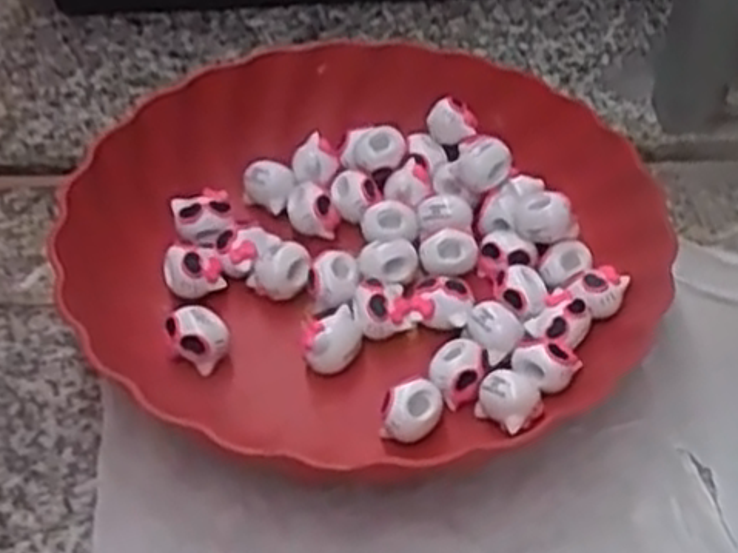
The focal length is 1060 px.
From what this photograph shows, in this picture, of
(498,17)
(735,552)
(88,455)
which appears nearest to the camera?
(735,552)

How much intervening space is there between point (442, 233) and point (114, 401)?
0.154m

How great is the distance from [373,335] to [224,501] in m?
0.094

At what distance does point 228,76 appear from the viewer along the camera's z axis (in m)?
0.520

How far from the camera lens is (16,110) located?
1.874 feet

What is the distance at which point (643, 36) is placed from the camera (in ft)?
2.051

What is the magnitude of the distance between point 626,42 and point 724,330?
229 millimetres

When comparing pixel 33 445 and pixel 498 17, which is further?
pixel 498 17

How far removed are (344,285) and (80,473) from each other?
127 millimetres

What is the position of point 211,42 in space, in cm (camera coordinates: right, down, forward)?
(-8.6, -13.1, 62.1)

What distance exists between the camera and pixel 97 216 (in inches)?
18.00

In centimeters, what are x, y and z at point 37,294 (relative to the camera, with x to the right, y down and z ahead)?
(-14.1, 0.9, 48.4)

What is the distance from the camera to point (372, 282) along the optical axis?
1.493 feet

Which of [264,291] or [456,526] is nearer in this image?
[456,526]

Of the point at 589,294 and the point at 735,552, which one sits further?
the point at 589,294

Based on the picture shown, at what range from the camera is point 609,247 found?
0.470 meters

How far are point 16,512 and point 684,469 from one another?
0.253 metres

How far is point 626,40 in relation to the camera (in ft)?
2.029

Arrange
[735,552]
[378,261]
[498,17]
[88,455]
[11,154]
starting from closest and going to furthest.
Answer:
[735,552] → [88,455] → [378,261] → [11,154] → [498,17]

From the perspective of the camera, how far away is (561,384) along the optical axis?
1.394 feet

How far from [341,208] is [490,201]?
0.227ft

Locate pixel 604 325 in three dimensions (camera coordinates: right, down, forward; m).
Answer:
(0.102, 0.021, 0.449)

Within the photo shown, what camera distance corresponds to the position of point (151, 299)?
0.459 metres
